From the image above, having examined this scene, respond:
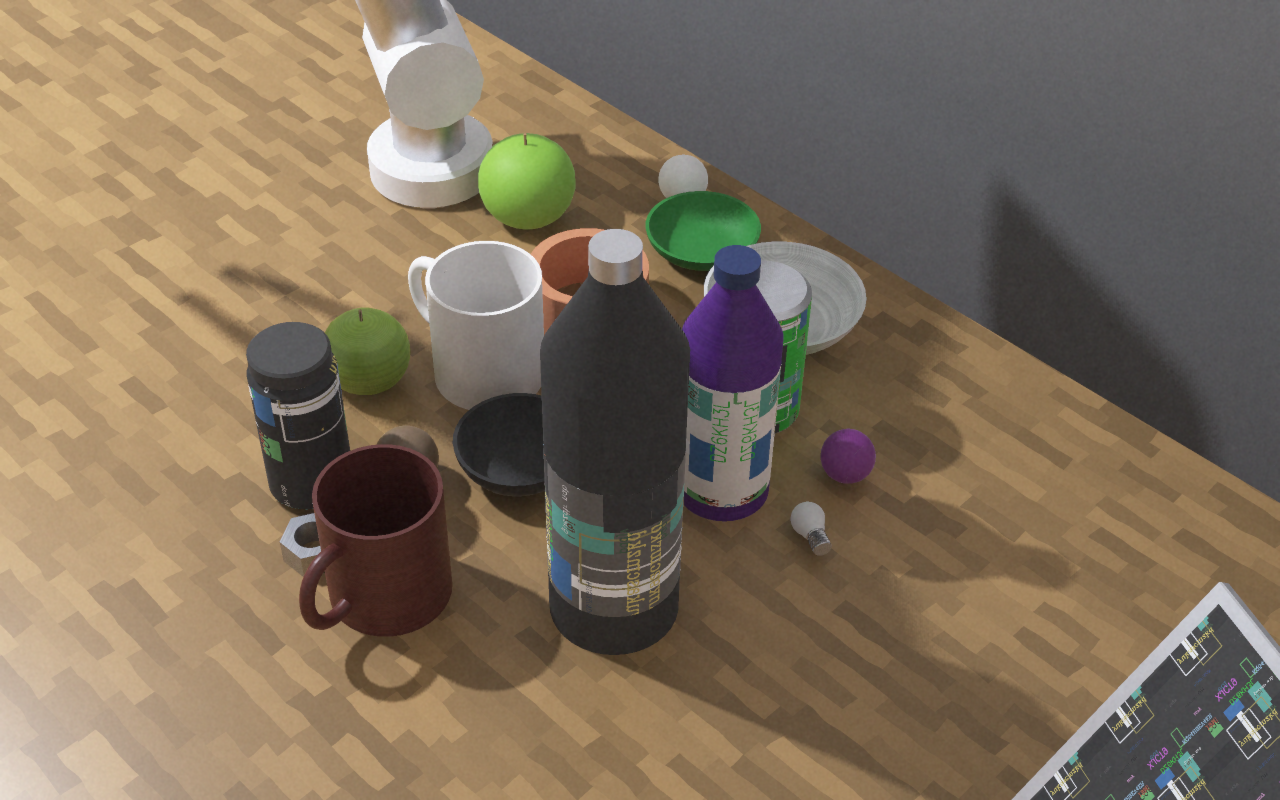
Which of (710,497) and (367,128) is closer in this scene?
(710,497)

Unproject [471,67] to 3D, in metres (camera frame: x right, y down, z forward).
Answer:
(-0.138, -0.271, 1.390)

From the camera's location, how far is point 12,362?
1322 mm

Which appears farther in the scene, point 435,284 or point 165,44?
point 165,44

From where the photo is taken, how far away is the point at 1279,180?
4.424 feet

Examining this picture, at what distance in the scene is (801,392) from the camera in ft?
4.187

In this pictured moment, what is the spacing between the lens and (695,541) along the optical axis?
119.9 centimetres

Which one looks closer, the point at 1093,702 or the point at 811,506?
the point at 1093,702

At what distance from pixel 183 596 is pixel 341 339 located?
0.738 feet

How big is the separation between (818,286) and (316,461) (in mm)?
441

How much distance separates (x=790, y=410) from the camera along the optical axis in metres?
1.264

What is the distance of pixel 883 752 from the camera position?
1.075m

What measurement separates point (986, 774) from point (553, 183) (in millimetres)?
606

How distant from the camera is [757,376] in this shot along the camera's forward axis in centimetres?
112.0

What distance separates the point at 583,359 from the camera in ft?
3.158

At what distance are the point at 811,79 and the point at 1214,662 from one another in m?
0.895

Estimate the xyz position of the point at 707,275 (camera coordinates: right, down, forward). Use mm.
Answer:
(54, -99, 1353)
